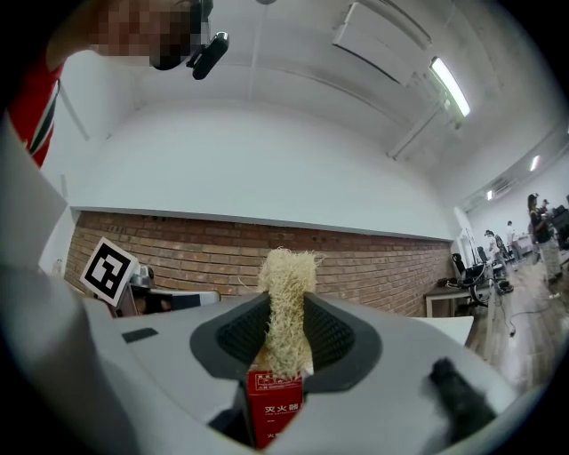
As far as I can tell, the surface at <343, 196> is 39 inches from the camera.
Of the surface at <300, 143> and the surface at <280, 347>, the more distant from the viewpoint is the surface at <300, 143>.
From the viewpoint of this photo, the surface at <188, 117> is 38 inches away.
Relative to the camera, the surface at <326, 184> sits at a depth of 39 inches.
The estimated depth of the surface at <274, 286> from the camera is 4 inches.
Looking through the camera, the surface at <250, 255> is about 31 inches away.
